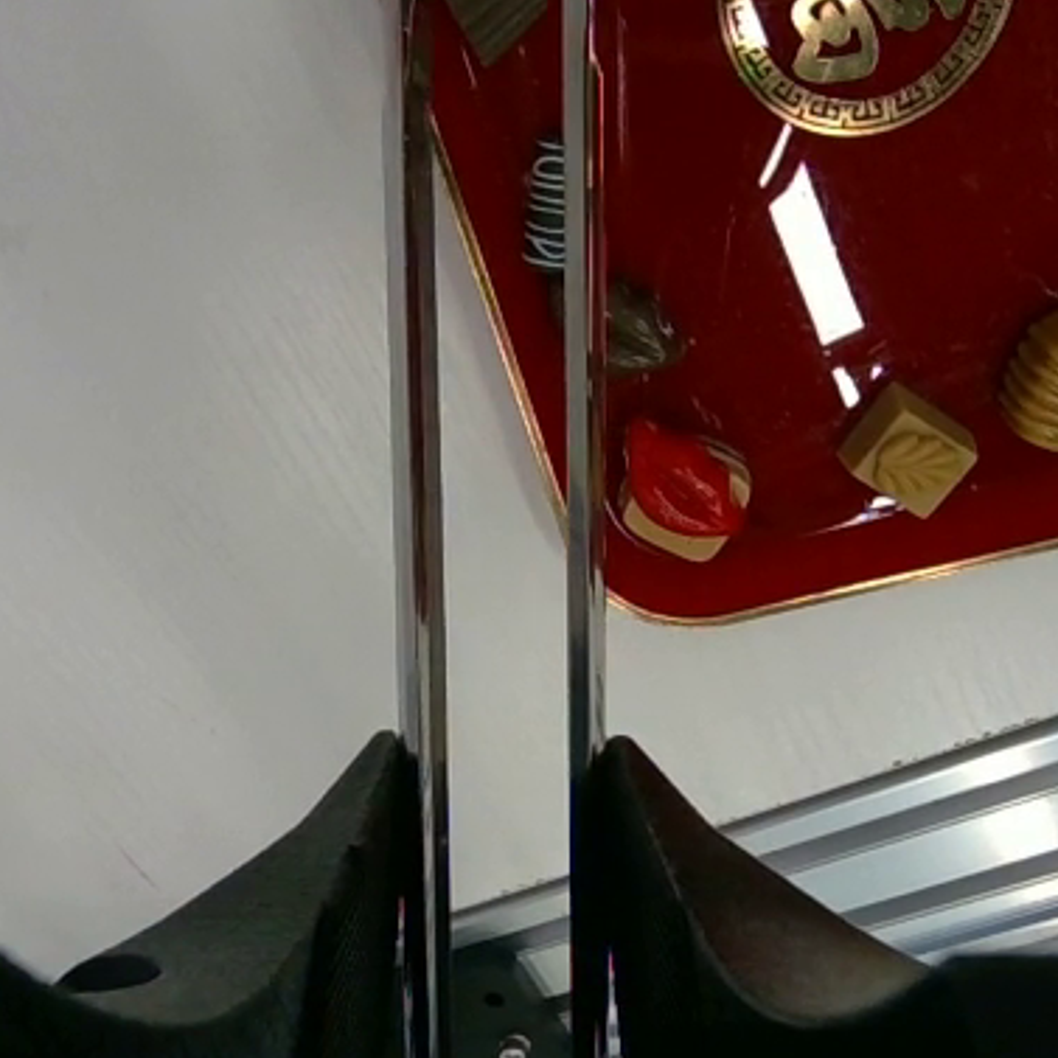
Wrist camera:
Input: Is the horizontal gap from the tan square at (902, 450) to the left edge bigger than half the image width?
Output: yes
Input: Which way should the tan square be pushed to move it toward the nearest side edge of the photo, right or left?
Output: right
